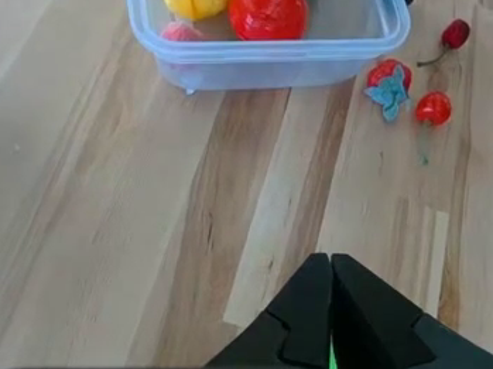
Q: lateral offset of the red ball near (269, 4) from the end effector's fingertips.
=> Left by 1.1 inches.
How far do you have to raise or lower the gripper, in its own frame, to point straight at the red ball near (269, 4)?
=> Up by 2.8 inches.
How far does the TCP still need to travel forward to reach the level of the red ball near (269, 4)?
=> 9.1 inches.
